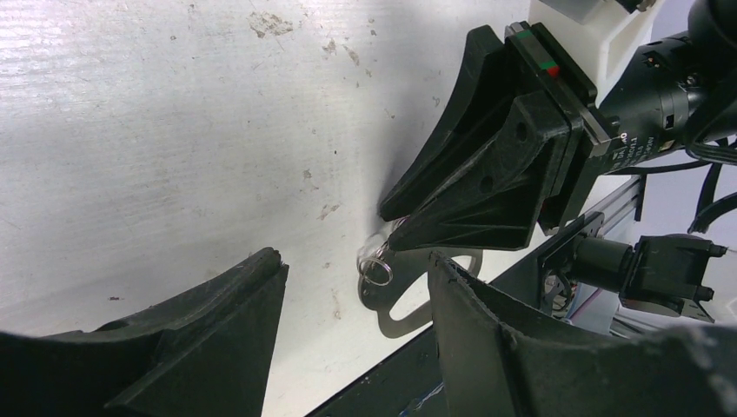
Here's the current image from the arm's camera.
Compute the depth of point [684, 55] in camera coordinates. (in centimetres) 16.8 centimetres
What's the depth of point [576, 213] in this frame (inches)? 7.6 inches
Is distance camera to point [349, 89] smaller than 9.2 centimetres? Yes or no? no
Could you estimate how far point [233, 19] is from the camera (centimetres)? 16.4 centimetres
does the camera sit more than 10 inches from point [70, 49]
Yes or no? no
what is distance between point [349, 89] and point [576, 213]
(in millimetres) 139 millimetres
